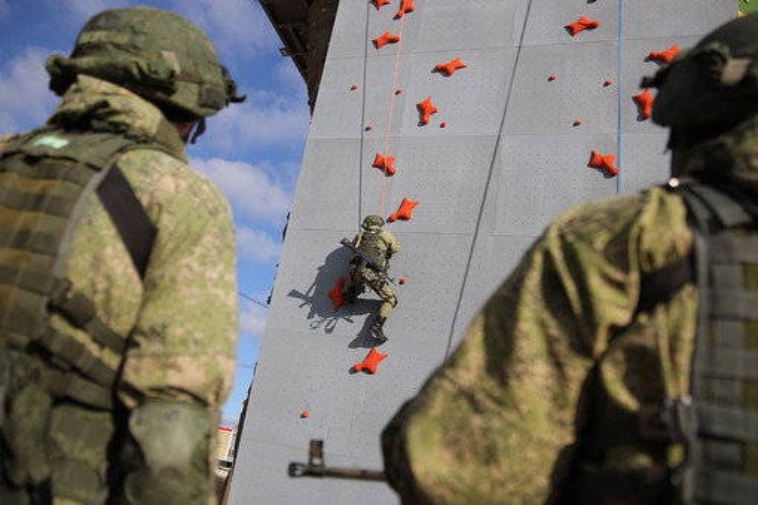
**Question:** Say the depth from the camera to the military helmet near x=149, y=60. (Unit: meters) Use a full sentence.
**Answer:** Along the camera's viewing axis, the military helmet near x=149, y=60 is 1.546 m out.

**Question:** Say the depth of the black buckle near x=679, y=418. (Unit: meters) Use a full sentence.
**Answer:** Along the camera's viewing axis, the black buckle near x=679, y=418 is 1.233 m out.

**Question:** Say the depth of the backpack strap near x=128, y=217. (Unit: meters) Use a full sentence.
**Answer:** Along the camera's viewing axis, the backpack strap near x=128, y=217 is 1.446 m out.

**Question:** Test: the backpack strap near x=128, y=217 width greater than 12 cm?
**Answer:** No

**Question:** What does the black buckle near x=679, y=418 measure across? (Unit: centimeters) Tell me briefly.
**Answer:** The black buckle near x=679, y=418 has a width of 4.2 cm.

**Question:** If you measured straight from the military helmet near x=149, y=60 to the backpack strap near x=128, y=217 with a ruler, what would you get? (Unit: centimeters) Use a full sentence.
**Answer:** The Euclidean distance from the military helmet near x=149, y=60 to the backpack strap near x=128, y=217 measures 27.0 cm.

